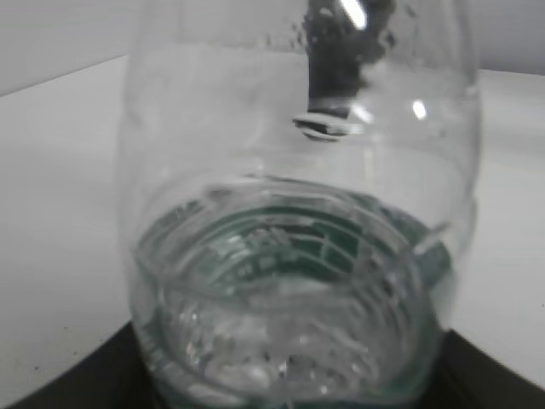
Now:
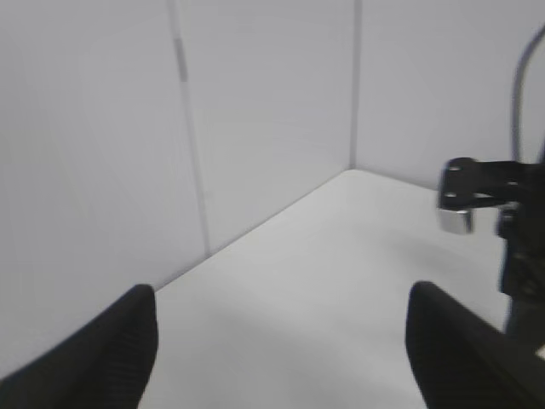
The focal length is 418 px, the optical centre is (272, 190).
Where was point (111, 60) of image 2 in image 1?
out of view
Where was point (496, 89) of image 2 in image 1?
out of view
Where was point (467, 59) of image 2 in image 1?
out of view
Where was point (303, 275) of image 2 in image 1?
[90, 115]
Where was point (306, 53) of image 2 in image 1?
out of view
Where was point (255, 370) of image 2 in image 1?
[6, 205]
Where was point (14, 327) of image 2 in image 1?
out of view
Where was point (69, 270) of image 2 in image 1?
out of view
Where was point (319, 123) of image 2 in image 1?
out of view
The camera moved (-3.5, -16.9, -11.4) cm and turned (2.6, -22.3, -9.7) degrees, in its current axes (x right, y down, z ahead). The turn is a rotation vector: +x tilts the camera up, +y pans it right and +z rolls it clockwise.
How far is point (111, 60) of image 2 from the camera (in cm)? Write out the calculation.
Match in image 1: out of view, so can't triangulate
Depth by eye ≈ 39.3 cm
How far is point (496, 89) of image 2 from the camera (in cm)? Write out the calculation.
Match in image 1: out of view, so can't triangulate
Depth by eye ≈ 61.8 cm
